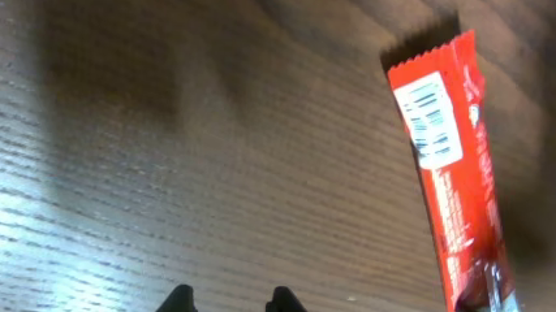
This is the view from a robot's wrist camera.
Prompt: Suppose the packet at (436, 79) moved straight down the image without any sideways drift. Would it end up in the left half of the frame?
a. no
b. yes
Response: a

Prompt: To set a sponge in the opposite half of the image from the packet at (436, 79), should the robot put it in the left or right half?
a. right
b. left
Response: b

